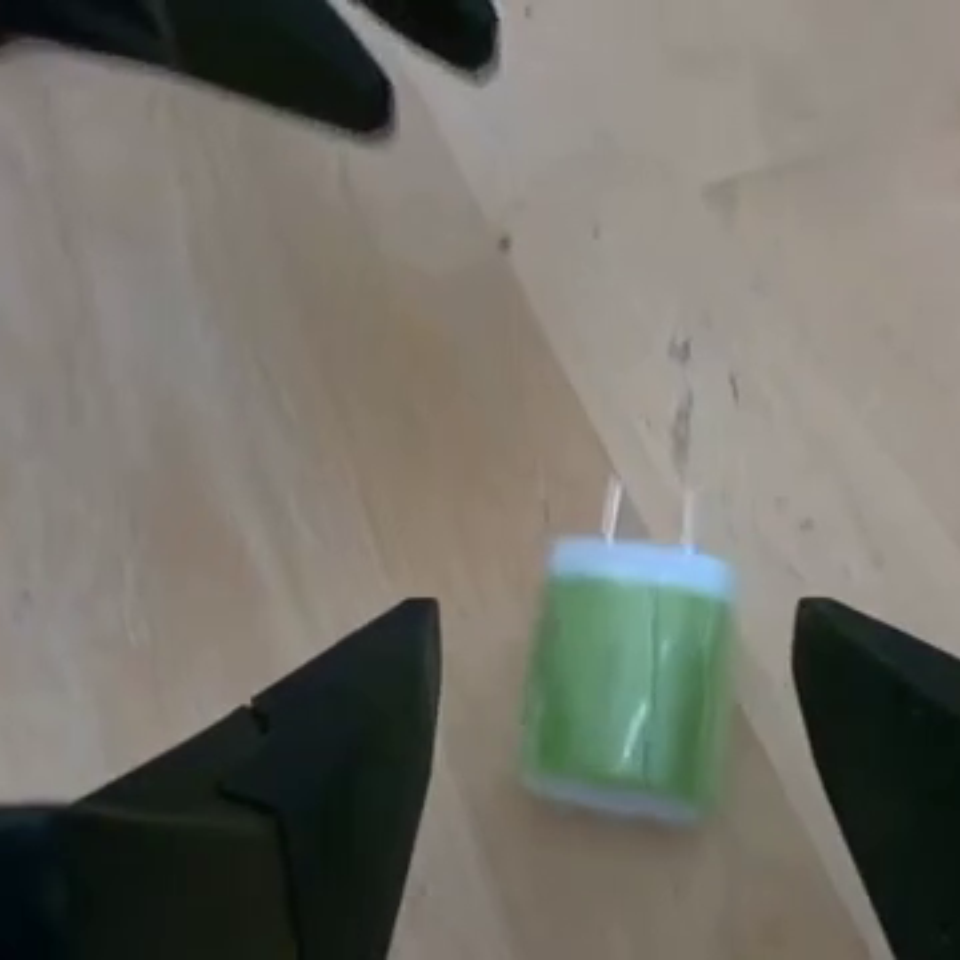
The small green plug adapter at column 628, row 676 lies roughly 0.008 m from the fingertips.
